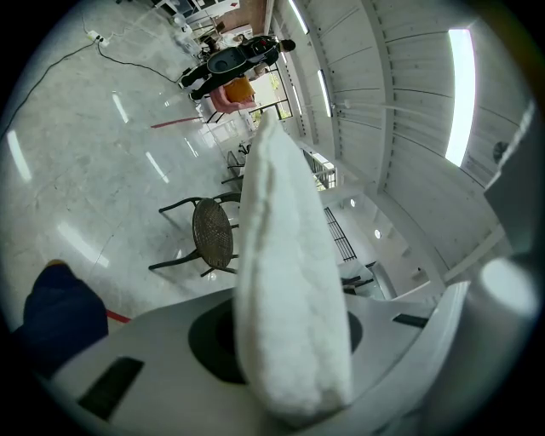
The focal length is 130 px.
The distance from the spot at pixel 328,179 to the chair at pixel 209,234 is 2.58 m.
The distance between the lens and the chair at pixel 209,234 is 0.59 m.
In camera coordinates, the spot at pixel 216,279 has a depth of 1.01 m.
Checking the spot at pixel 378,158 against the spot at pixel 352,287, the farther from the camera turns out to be the spot at pixel 352,287.
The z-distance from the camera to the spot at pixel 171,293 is 0.57 m.
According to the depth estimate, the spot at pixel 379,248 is 5.53 m from the camera.
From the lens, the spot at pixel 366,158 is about 2.28 m away.
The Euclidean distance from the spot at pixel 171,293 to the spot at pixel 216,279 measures 0.46 m.
